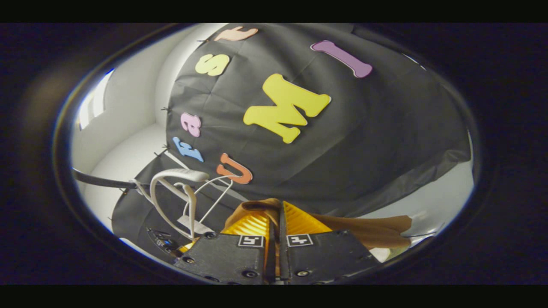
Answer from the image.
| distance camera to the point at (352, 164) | 67.7 centimeters. |
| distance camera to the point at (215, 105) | 64.2 centimeters. |
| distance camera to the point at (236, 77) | 51.3 centimeters. |
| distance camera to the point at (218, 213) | 85.5 centimeters. |
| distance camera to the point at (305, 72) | 44.5 centimeters. |
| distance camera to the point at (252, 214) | 11.2 centimeters. |
